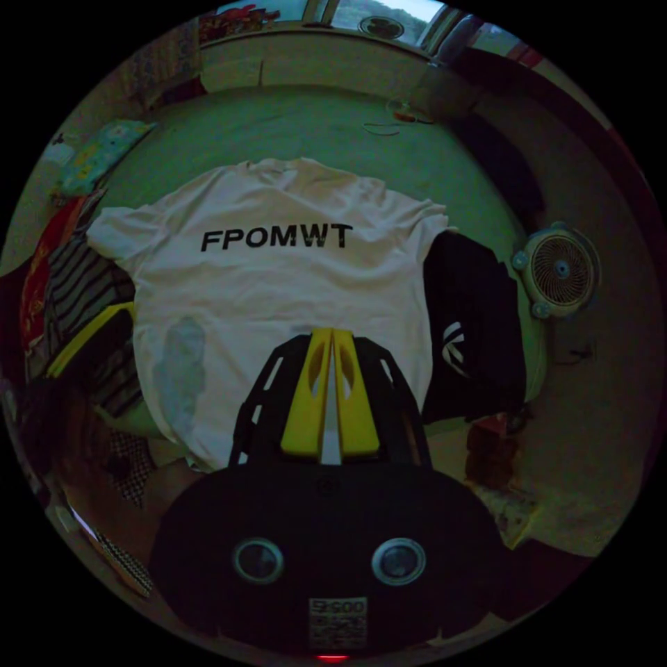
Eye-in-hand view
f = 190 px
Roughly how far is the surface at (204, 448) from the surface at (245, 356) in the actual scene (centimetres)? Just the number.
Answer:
22.5
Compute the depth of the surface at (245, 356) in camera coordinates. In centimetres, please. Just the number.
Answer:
35.9
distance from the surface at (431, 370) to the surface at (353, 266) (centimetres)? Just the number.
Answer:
27.8
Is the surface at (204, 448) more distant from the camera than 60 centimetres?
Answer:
No
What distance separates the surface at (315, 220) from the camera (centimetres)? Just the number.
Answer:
38.6
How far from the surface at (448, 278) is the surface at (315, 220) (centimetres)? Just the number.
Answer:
31.6
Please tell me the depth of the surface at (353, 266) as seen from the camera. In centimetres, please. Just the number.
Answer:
40.2
